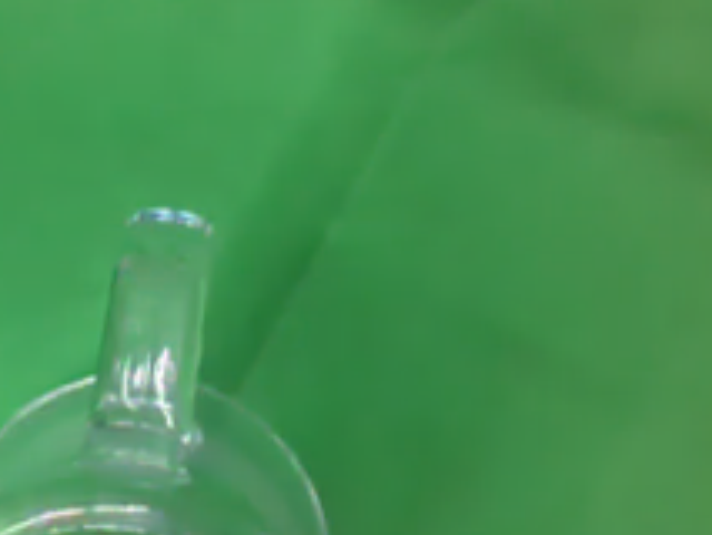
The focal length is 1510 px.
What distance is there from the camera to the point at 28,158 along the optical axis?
0.340 meters

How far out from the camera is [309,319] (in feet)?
1.241

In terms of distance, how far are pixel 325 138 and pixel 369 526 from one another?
0.102 metres

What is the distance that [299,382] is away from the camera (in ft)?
1.246

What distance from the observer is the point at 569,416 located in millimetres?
417

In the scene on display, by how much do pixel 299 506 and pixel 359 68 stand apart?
0.111 meters

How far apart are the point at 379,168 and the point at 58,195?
0.083 metres

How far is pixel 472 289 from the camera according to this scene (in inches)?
15.65

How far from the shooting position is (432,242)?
390 millimetres

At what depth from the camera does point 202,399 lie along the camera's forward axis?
0.368 metres

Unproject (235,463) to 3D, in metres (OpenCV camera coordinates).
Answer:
(-0.029, 0.048, 0.372)

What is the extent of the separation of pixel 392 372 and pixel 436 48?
3.24 inches

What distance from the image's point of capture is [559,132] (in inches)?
15.75

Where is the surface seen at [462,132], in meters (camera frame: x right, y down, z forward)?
(0.026, -0.034, 0.388)

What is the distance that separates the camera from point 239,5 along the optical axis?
356mm

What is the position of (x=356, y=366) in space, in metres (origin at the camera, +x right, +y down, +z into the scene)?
(0.000, 0.025, 0.386)

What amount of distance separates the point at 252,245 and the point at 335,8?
6.1cm
